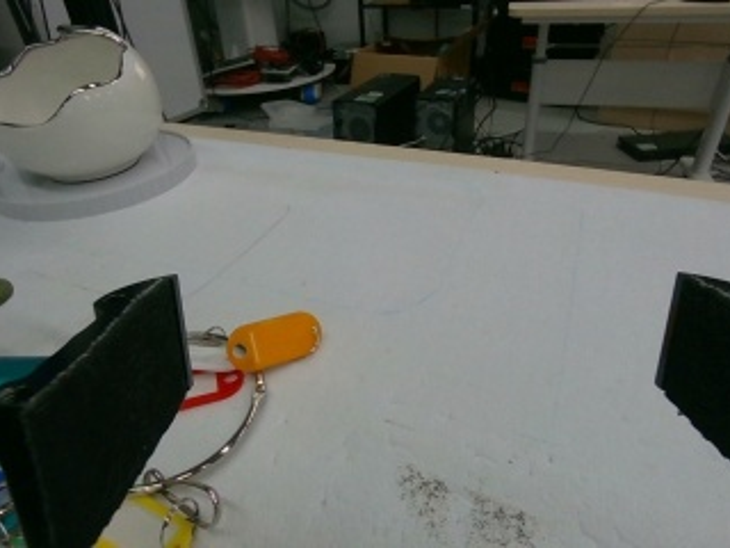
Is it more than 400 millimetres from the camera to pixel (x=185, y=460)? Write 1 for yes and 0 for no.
0
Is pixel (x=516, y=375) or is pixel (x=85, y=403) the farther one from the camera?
The more distant is pixel (x=516, y=375).
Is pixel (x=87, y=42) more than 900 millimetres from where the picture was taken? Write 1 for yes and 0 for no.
0
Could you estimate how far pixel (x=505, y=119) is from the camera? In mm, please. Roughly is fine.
2414 millimetres or so.
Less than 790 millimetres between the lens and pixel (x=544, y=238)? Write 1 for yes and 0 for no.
1
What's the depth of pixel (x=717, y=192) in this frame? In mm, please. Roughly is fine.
Estimated at 385 millimetres.
